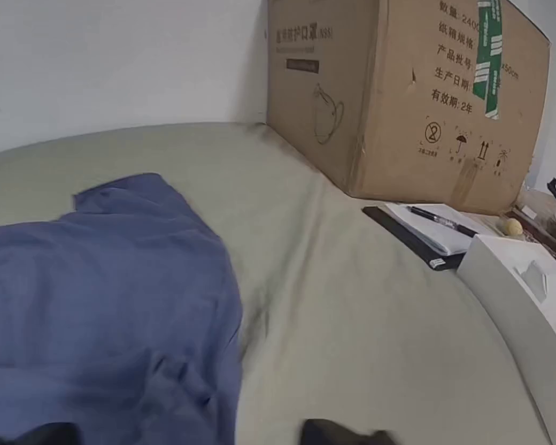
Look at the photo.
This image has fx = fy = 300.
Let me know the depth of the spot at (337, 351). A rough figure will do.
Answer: 24 cm
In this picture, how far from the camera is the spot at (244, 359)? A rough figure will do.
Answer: 22 cm
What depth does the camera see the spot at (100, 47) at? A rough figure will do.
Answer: 76 cm
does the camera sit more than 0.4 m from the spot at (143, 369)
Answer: no
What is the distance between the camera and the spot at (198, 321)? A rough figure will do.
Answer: 23 cm
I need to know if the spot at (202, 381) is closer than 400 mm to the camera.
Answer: yes
